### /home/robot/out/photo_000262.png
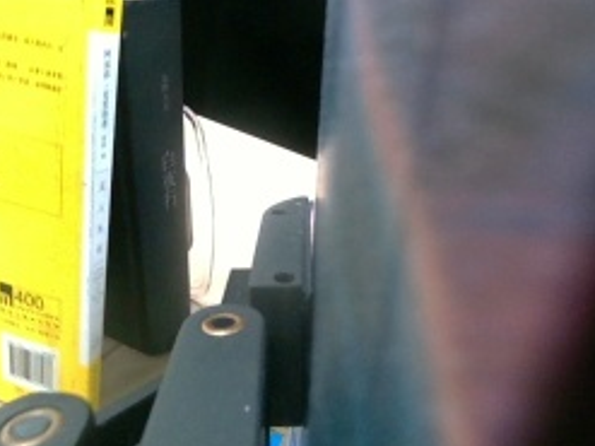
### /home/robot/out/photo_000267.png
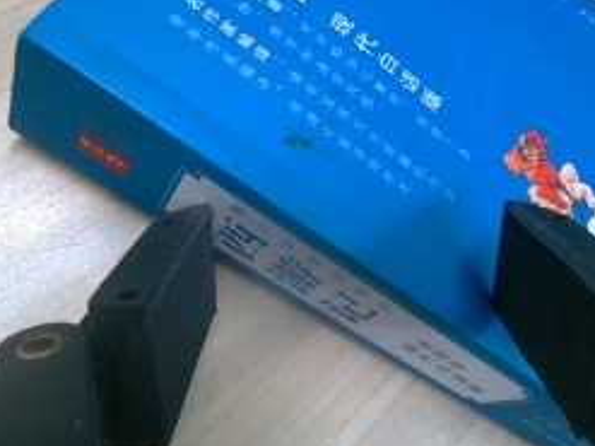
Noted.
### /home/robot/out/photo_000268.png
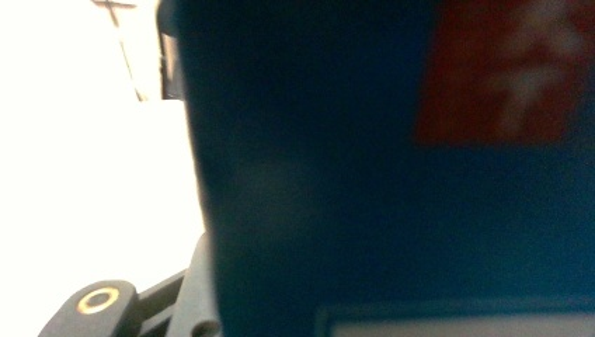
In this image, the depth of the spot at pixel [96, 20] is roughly forty-eight inches.
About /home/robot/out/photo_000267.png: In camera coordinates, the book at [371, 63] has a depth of four inches.
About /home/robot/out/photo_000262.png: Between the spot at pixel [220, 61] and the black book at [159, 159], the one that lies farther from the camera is the spot at pixel [220, 61].
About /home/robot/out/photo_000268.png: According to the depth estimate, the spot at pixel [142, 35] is fifty-two inches from the camera.
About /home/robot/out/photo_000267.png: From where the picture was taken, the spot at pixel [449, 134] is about four inches away.
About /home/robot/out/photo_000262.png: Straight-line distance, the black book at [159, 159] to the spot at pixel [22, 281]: four inches.
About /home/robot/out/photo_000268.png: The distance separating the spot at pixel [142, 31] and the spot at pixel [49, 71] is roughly sixteen inches.
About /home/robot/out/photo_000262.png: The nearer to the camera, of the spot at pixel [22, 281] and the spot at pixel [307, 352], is the spot at pixel [307, 352].
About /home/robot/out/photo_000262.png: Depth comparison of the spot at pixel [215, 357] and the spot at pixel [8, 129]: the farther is the spot at pixel [8, 129].
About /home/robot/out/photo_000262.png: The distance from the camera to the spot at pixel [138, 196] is eleven inches.
